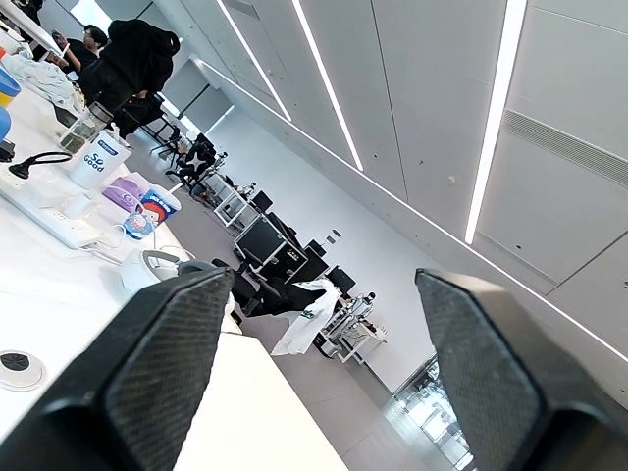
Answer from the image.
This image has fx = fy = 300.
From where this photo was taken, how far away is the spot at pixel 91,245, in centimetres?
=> Somewhere near 64.7 cm.
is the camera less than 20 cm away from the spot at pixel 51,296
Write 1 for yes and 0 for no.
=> 0
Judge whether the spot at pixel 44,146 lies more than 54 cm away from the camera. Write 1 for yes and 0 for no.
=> 1
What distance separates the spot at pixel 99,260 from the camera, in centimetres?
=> 63.5 cm.
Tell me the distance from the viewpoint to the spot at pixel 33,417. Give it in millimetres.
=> It's 42 mm away.
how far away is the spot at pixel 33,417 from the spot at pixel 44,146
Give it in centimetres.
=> About 116.3 cm.
